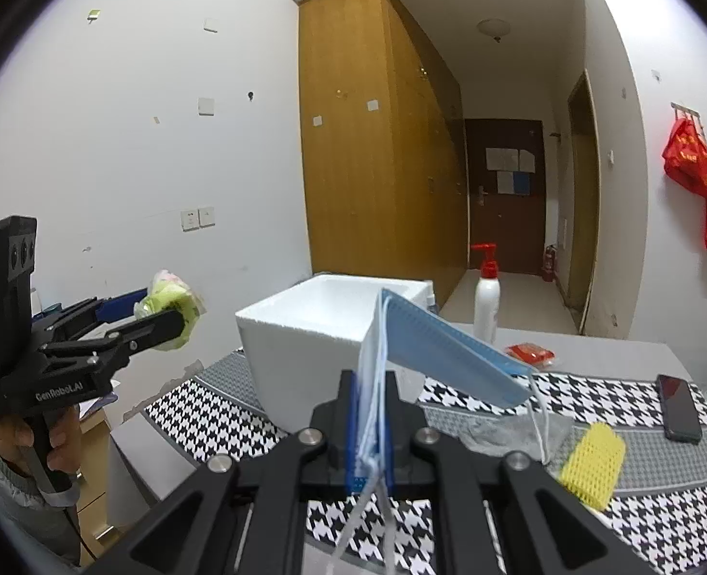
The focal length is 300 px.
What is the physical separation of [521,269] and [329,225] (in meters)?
2.947

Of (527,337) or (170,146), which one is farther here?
(170,146)

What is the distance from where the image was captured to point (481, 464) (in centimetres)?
6.2

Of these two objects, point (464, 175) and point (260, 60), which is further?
point (464, 175)

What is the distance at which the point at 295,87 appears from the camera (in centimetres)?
150.8

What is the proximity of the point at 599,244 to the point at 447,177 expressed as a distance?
4.842ft

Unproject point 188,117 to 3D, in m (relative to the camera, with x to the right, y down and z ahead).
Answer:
(-0.726, -0.752, 0.990)

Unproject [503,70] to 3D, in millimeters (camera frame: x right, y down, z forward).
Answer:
(1728, -2629, 2481)

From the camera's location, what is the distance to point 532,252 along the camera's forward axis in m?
3.338

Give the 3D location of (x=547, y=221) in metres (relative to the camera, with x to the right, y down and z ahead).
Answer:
(2.452, -0.873, 3.118)

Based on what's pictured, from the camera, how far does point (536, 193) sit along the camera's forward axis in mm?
3092

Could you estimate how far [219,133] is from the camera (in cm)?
115.7

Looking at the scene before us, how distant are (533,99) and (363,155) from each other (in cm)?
303.7

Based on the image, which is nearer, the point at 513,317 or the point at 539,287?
the point at 513,317

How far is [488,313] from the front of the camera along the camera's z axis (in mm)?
416

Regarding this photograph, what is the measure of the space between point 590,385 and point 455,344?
1.291 feet

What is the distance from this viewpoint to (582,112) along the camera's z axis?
1.622 m

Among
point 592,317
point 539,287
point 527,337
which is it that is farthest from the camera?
point 539,287

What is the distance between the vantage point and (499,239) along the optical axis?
353.2 cm

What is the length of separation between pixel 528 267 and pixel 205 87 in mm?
3899

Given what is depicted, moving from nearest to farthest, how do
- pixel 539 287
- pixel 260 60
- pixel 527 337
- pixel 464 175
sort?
pixel 527 337
pixel 260 60
pixel 539 287
pixel 464 175

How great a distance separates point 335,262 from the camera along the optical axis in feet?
5.893

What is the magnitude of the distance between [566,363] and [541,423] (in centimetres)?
19.9
